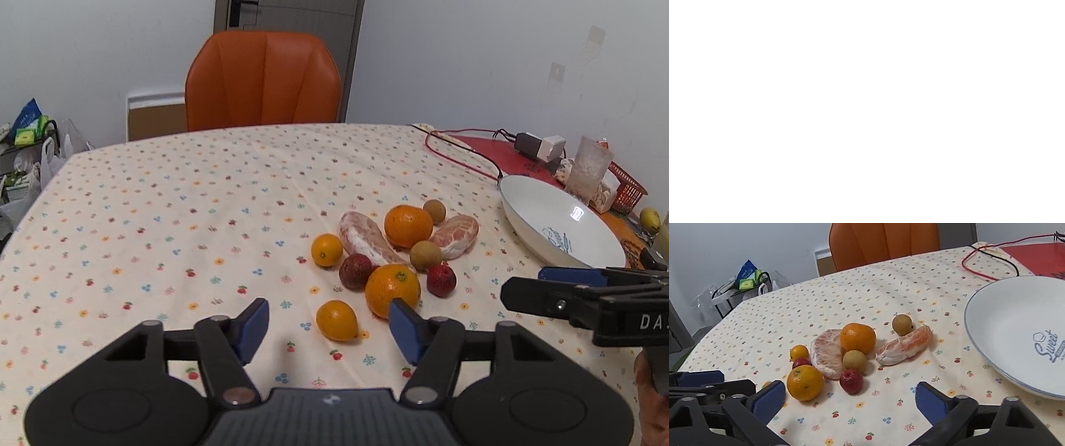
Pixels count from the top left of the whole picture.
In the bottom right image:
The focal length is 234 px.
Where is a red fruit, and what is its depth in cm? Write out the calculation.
Position in the image: (852, 380)
Edge pixels: (846, 392), (857, 371)
Apparent span = √((857 - 846)² + (392 - 371)²) = 24 px
True span ≈ 2.4 cm
Depth = focal length × true span / apparent span = 234 × 2.4 / 24 = 23.4 cm
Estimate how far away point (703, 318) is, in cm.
238.6
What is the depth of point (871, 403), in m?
0.219
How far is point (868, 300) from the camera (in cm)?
40.5
